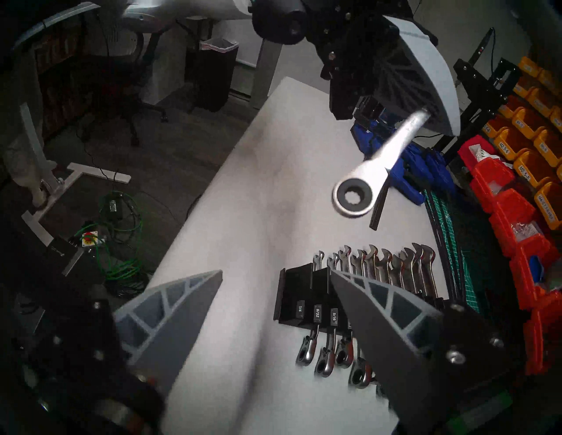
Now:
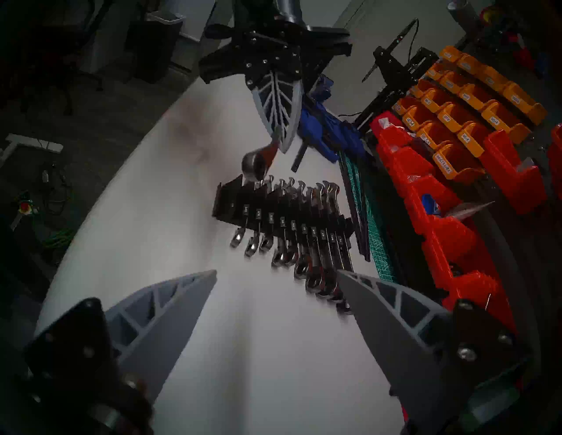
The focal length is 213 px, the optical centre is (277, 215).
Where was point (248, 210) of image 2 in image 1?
[320, 313]
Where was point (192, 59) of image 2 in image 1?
[251, 85]
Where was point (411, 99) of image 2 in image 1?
[501, 119]
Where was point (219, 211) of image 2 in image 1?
[283, 313]
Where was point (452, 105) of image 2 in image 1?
[546, 132]
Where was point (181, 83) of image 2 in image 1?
[243, 108]
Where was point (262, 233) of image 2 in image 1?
[337, 338]
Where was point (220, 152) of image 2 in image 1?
[284, 218]
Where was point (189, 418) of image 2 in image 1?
out of view
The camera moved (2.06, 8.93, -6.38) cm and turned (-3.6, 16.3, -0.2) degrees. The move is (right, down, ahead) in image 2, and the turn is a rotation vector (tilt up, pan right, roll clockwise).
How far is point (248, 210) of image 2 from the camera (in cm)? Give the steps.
In image 1: (320, 313)
Lens distortion: small
Corrected for the turn = (320, 313) rotated by (3.6, -16.3, 0.2) degrees = (258, 296)
Parallax in y = 296 - 210 = 86 px
Pixels from centre = 296 - 215 = 81 px
Depth = (focal length * move down - pixels from centre * move ahead) / parallax = (213 * 8.93 - 81 * (-6.38)) / 86 = (1902.09 - (-516.78)) / 86 = 2418.87 / 86 = 28.1 cm
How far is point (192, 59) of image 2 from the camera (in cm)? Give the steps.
In image 1: (251, 85)
Lens distortion: too large to triangulate
Estimated depth: about 199.8 cm
